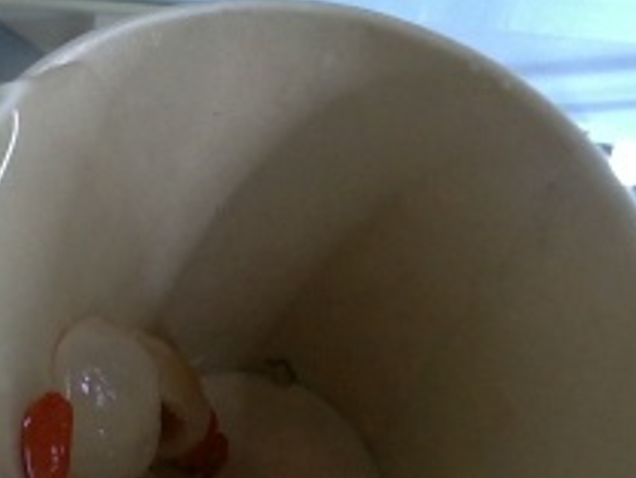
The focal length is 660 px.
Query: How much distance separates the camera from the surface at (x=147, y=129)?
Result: 9.2 centimetres
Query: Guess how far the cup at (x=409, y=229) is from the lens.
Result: 11.1 centimetres
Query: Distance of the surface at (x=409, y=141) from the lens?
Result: 10.0 centimetres
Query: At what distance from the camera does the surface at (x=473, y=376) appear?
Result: 10.3 centimetres
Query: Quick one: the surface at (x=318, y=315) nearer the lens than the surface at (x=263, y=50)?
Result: nope
